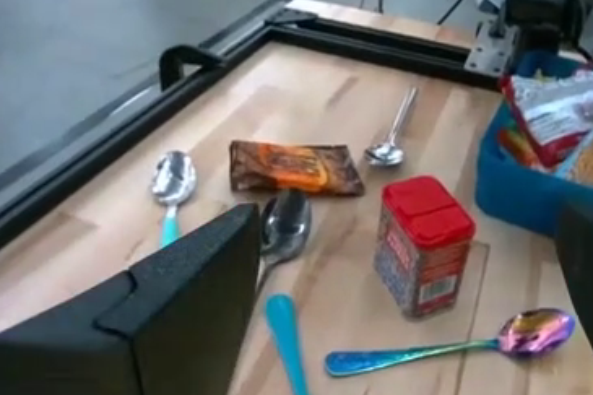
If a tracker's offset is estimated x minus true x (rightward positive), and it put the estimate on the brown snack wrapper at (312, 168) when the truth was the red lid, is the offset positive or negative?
negative
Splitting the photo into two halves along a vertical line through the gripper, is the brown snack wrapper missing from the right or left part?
right
